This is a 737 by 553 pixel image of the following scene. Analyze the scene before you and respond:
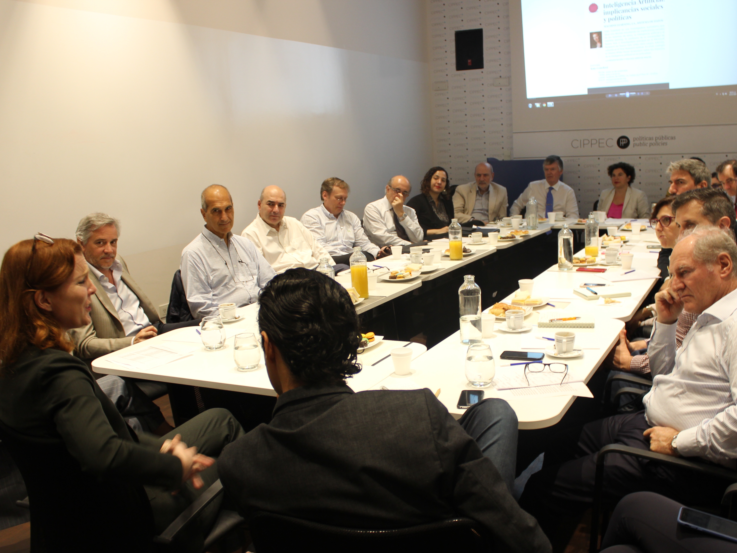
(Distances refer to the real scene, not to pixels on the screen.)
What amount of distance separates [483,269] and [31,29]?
3.72 m

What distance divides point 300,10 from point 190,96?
1.87m

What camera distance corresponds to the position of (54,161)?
158 inches

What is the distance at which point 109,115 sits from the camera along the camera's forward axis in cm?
434

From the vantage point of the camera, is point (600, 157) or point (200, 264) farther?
point (600, 157)

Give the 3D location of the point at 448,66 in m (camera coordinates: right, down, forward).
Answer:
(1.16, -3.04, 8.53)

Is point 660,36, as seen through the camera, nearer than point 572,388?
No

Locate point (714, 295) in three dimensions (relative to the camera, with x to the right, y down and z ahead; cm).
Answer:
(112, 6, 191)

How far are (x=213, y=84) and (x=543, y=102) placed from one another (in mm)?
4633

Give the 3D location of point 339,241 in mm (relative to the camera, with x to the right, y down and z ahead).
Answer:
(-284, -348, 5804)

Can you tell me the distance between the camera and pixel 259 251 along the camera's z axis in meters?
4.33

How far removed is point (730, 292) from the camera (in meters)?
1.88

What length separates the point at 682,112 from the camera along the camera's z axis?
23.4ft

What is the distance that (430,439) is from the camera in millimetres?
1144

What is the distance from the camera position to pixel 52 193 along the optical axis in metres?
4.00

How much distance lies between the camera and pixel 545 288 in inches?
132

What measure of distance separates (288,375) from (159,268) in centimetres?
377

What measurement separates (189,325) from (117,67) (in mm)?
2288

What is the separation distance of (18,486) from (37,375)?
97 centimetres

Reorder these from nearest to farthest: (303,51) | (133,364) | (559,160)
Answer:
(133,364), (303,51), (559,160)

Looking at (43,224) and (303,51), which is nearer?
(43,224)

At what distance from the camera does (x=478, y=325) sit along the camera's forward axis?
250 cm

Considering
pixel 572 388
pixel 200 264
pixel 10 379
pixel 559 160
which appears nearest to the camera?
pixel 10 379
